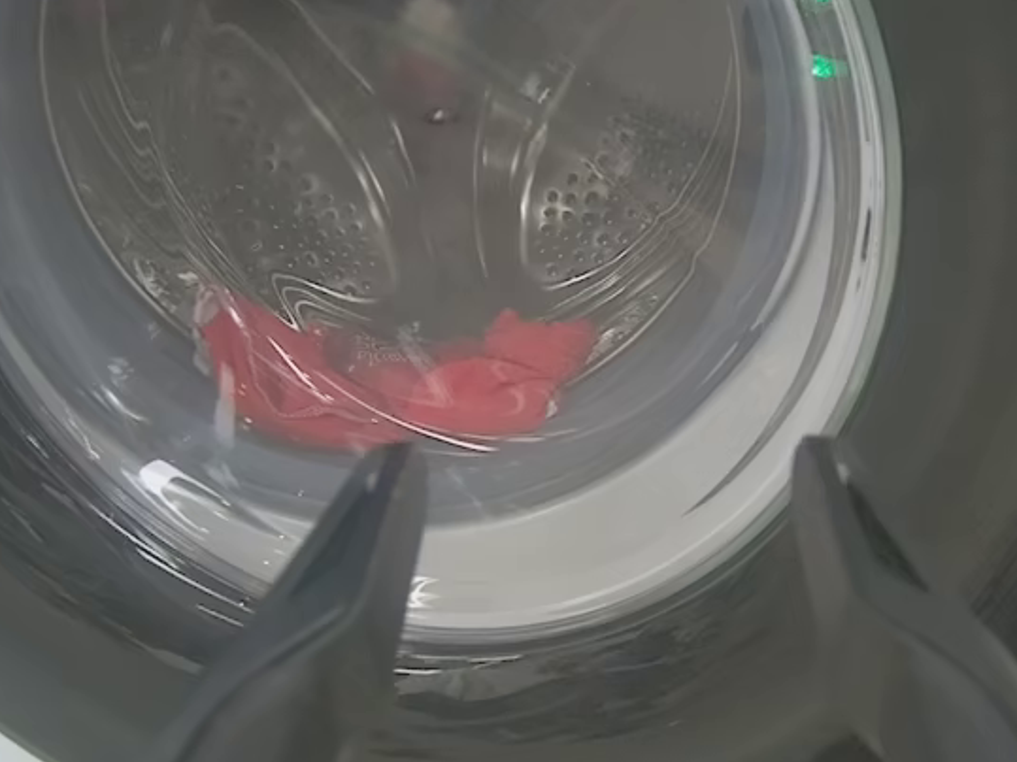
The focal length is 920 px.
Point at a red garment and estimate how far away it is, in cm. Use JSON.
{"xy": [483, 391], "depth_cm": 42.7}
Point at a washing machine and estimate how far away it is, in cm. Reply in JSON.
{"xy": [199, 70], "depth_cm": 34.8}
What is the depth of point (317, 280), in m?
0.402
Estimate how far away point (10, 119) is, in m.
0.317
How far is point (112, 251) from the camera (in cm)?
36.4
